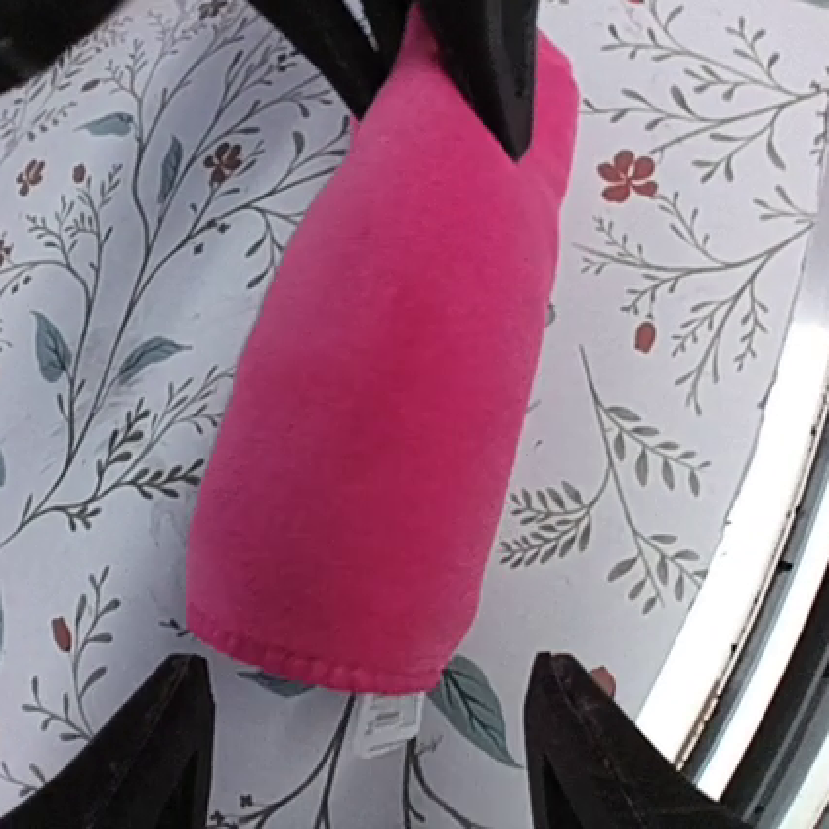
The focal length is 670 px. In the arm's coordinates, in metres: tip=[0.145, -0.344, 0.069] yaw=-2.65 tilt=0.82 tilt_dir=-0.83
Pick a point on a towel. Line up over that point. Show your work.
Towel: pixel (384, 360)
Going straight down, the gripper lands at: (382, 680)
Offset right in the image ≈ 0.002 m
Offset up in the image ≈ 0.053 m
Image right, in the arm's axes = (cos(yaw), sin(yaw)) = (cos(-2.65), sin(-2.65)) = (-0.882, -0.472)
Image up, in the arm's axes = (-sin(yaw), cos(yaw)) = (0.472, -0.882)
Move = offset right · image right + offset up · image up = 0.002 · (-0.882, -0.472) + 0.053 · (0.472, -0.882) = (0.023, -0.048) m
Goal = tip + move = (0.145, -0.344) + (0.023, -0.048) = (0.168, -0.392) m
Distance to move = √(0.023² + (-0.048)²) = 0.053 m
Lined up already (within 0.02 m)? 0.053 ≥ 0.02, so no
